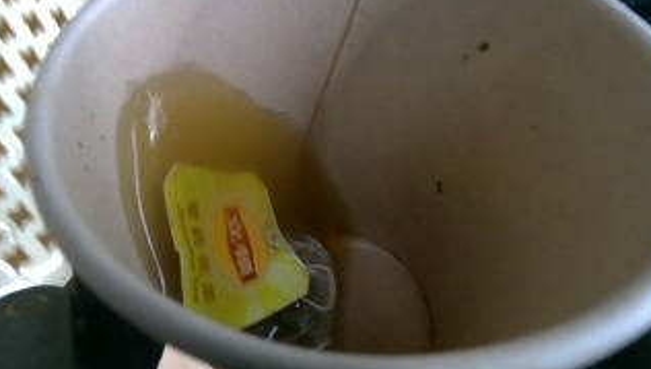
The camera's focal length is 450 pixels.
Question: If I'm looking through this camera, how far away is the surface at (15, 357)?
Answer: 5.4 cm

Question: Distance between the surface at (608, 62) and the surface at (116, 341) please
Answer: 9.3 cm

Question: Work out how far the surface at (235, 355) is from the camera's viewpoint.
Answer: 4.3 cm

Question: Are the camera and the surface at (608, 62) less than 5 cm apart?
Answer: no

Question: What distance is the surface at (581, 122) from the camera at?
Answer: 8.4 cm

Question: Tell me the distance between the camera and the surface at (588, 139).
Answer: 8.3 cm

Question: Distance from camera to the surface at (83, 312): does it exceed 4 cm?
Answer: yes

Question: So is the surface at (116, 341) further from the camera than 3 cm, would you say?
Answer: yes

